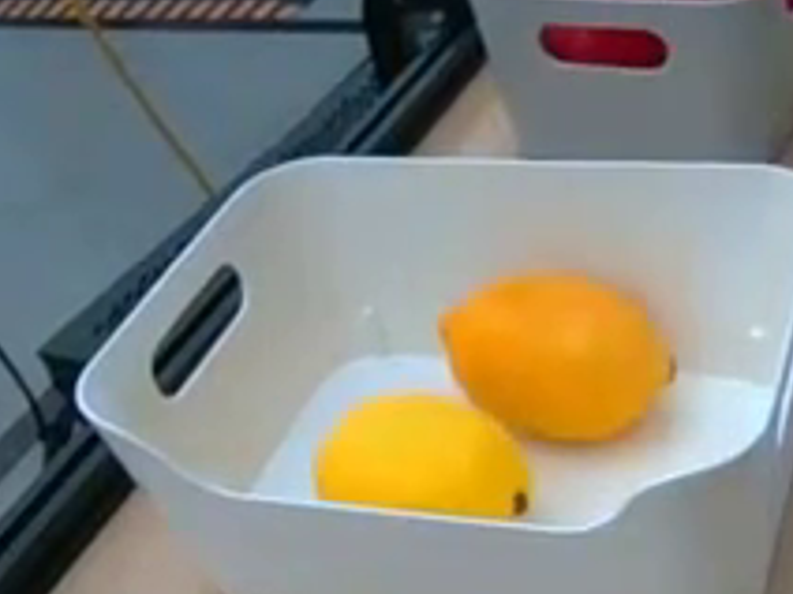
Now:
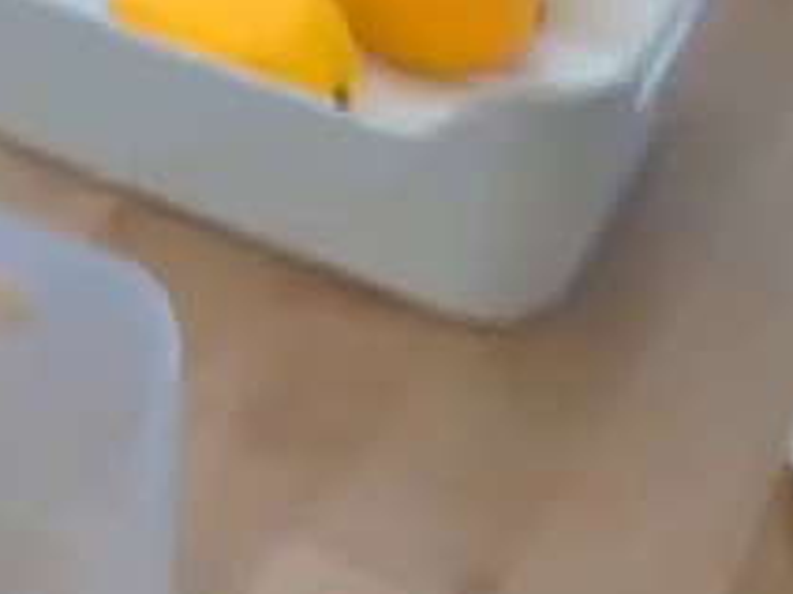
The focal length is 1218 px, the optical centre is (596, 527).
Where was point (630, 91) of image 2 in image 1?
[768, 433]
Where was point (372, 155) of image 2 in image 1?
[558, 552]
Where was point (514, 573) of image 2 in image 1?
out of view
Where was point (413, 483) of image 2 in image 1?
out of view
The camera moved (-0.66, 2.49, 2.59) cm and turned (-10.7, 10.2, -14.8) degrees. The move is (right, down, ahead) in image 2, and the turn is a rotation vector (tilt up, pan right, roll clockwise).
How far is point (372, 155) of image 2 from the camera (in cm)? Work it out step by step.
In image 1: (558, 552)
Lens distortion: small
Without the rotation = (558, 552) rotated by (10.7, -10.2, 14.8) degrees = (362, 283)
Shift in y = 283 − 155 = 128 px
Pixels from centre = 283 − 527 = -244 px
Depth = (focal length × move down − pixels from centre × move ahead) / shift = (1218 × 2.49 − (-244) × 2.59) / 128 = (3032.82 − (-631.96)) / 128 = 3664.78 / 128 = 28.6 cm
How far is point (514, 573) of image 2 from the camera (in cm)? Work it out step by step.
In image 1: out of view, so can't triangulate
Depth ≈ 27.6 cm
